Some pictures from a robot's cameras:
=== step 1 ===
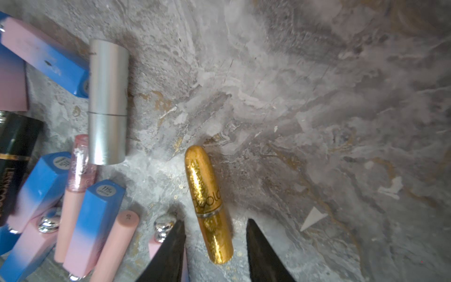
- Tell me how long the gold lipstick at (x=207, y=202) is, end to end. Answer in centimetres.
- 7.3 cm
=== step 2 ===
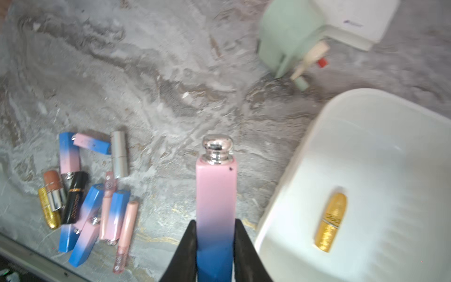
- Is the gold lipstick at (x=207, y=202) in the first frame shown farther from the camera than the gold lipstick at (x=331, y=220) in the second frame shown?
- no
